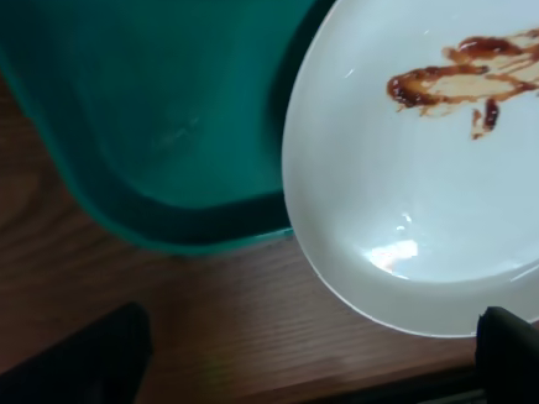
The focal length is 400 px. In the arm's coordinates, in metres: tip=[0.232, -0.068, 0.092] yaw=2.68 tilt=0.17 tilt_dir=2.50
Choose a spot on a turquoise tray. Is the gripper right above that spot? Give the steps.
Turquoise tray: at (148, 58)
Where the gripper would land: (281, 181)
Error right in the image: about -0.047 m
Error up in the image: about 0.045 m
Image right, in the arm's axes = (cos(yaw), sin(yaw)) = (cos(2.68), sin(2.68)) = (-0.895, 0.445)
Image up, in the arm's axes = (-sin(yaw), cos(yaw)) = (-0.445, -0.895)
Move = error right * image right + error up * image up = -0.047 * (-0.895, 0.445) + 0.045 * (-0.445, -0.895) = (0.022, -0.061) m
New position = tip + move = (0.232, -0.068) + (0.022, -0.061) = (0.254, -0.129) m
Distance to move = sqrt(0.022^2 + (-0.061)^2) = 0.065 m
Lined up (within 0.02 m)? 0.065 >= 0.02, so no
